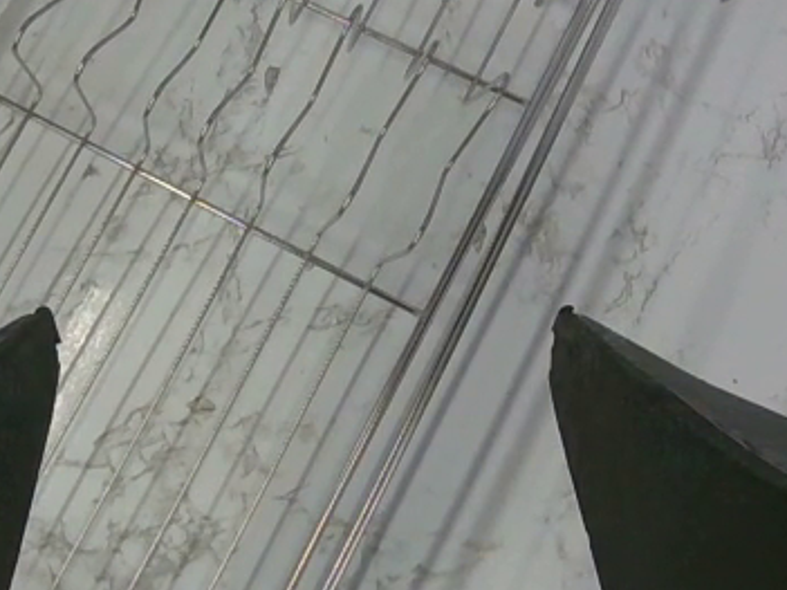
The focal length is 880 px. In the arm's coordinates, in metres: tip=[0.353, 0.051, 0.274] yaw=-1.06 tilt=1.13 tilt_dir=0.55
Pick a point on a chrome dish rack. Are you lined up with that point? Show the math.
Chrome dish rack: at (214, 81)
Where the gripper would land if lowered vertically: (349, 414)
Gap right in the image ≈ -0.064 m
Gap up in the image ≈ 0.163 m
Image right, in the arm's axes = (cos(yaw), sin(yaw)) = (cos(-1.06), sin(-1.06)) = (0.489, -0.872)
Image up, in the arm's axes = (-sin(yaw), cos(yaw)) = (0.872, 0.489)
Move = gap right × image right + gap up × image up = -0.064 × (0.489, -0.872) + 0.163 × (0.872, 0.489) = (0.111, 0.136) m
Goal = tip + move = (0.353, 0.051) + (0.111, 0.136) = (0.464, 0.187) m
Distance to move = √(0.111² + 0.136²) = 0.176 m
Lined up (within 0.02 m)? 0.176 ≥ 0.02, so no
